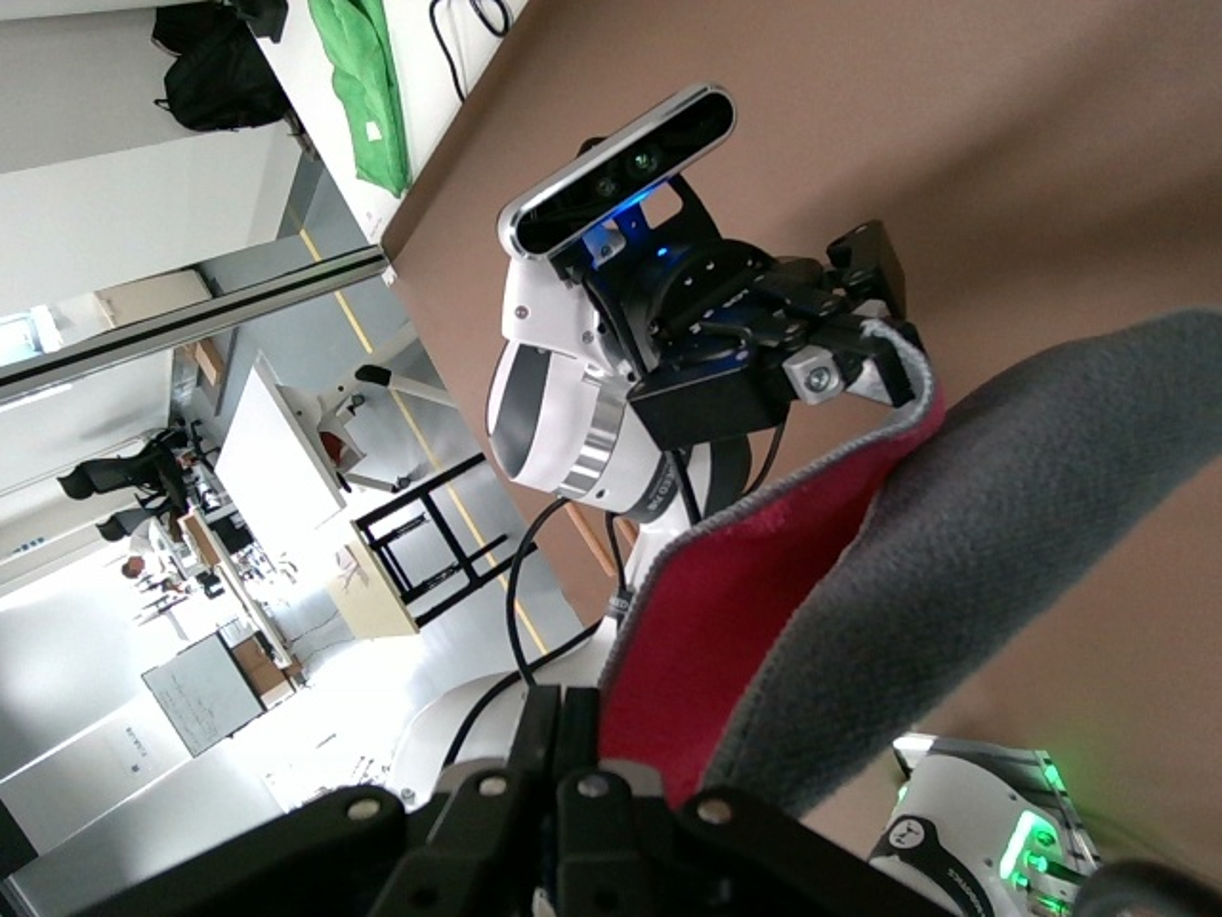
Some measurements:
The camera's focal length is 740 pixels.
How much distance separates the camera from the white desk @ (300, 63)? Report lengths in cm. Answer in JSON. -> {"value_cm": 120.9}
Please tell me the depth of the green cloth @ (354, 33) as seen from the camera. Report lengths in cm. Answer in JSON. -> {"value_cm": 100.9}
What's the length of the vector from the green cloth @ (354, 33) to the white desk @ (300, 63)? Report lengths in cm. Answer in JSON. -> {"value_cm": 26.4}
